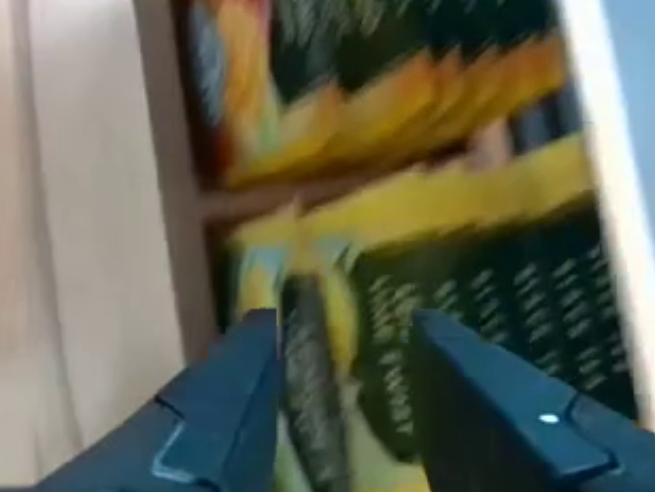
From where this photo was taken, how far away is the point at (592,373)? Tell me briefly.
Somewhere near 12.8 cm.

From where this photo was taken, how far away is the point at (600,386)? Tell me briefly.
Somewhere near 12.8 cm.

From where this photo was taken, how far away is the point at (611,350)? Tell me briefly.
Somewhere near 12.8 cm.

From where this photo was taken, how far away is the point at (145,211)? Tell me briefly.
Somewhere near 19.6 cm.

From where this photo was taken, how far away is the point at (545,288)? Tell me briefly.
Somewhere near 13.1 cm.

